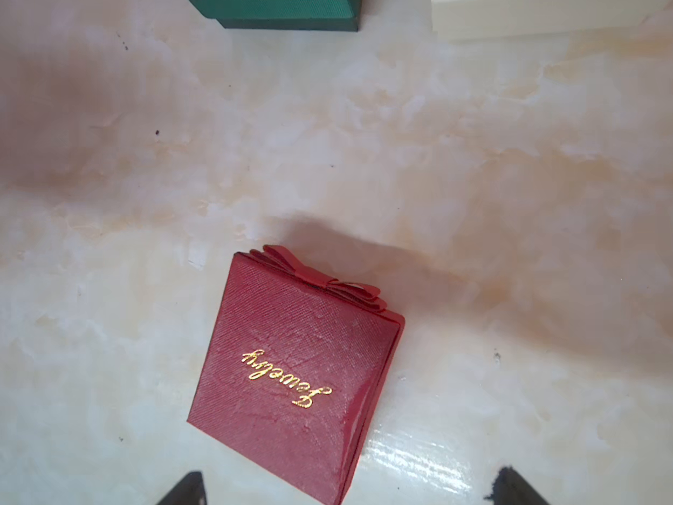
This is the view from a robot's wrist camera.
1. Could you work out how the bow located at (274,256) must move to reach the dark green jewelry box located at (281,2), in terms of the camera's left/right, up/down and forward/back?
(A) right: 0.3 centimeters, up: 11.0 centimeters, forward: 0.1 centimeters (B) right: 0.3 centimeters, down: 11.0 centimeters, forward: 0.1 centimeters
(A) right: 0.3 centimeters, up: 11.0 centimeters, forward: 0.1 centimeters
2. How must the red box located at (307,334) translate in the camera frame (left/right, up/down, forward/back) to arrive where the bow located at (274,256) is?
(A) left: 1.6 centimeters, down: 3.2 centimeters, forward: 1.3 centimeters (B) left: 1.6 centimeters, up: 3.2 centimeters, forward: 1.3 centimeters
(B) left: 1.6 centimeters, up: 3.2 centimeters, forward: 1.3 centimeters
